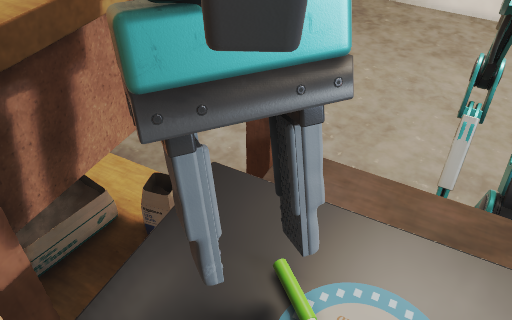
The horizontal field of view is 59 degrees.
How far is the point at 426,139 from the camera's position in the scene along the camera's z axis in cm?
144.7

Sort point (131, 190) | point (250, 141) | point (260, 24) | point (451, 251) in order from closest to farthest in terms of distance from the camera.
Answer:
point (260, 24) → point (451, 251) → point (250, 141) → point (131, 190)

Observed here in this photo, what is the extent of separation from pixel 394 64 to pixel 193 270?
1669 millimetres

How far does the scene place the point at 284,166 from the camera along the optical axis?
234 millimetres

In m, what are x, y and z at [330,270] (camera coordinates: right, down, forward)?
(0.048, 0.071, 0.296)

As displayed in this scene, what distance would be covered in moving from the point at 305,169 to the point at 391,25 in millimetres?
2014

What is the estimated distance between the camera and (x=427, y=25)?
2053 mm

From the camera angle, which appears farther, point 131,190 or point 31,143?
point 131,190

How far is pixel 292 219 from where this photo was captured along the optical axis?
243 millimetres

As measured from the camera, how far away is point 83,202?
2.833 feet

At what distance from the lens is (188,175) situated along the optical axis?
0.200 meters

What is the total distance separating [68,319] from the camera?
28.36 inches

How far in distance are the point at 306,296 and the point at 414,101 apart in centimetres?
145.2

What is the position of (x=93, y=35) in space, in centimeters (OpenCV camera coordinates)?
(-11.9, -9.1, 33.6)

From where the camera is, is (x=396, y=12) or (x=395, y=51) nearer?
(x=395, y=51)

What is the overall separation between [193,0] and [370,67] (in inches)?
67.06

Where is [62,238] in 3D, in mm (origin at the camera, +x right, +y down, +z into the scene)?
(-332, 135, 783)

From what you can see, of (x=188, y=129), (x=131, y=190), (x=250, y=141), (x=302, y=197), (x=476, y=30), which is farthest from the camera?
(x=476, y=30)

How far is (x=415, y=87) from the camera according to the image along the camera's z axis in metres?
1.671

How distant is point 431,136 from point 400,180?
9.83 inches

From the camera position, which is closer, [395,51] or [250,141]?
[250,141]

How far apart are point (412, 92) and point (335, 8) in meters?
1.567

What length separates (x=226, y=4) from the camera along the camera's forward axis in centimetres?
10.0
